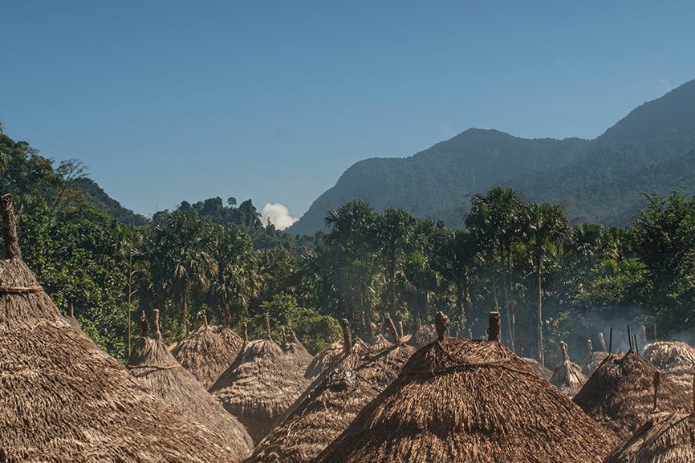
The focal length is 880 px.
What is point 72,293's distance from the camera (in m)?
48.9

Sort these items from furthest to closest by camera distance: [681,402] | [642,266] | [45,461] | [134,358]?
[642,266] → [134,358] → [681,402] → [45,461]

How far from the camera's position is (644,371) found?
19116mm

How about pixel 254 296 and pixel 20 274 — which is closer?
pixel 20 274

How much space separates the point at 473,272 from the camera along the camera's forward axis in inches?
2446

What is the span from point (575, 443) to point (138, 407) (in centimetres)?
674

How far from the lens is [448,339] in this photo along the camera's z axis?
15259 millimetres

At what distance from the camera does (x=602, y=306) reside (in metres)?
61.9

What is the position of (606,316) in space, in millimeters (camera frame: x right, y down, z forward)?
(18228, 5947, 60876)

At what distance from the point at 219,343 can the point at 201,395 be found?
1031cm

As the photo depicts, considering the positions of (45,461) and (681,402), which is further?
(681,402)

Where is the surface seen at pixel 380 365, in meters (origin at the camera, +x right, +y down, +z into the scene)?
(0.80, 3.01, 20.42)

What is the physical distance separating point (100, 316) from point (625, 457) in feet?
139

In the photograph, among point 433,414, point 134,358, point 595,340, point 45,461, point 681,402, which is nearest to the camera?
point 45,461

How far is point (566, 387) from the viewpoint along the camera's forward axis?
3063 cm

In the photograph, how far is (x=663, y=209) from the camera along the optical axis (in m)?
50.8

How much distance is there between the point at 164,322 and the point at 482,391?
55878 mm

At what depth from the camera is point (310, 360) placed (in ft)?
114

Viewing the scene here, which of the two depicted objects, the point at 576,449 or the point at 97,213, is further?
the point at 97,213

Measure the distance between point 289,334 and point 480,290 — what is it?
45.1 metres

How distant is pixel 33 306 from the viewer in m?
13.7

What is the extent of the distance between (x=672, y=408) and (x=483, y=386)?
5.83 metres

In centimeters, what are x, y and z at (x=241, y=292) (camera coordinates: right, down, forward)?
(-757, 431, 6615)
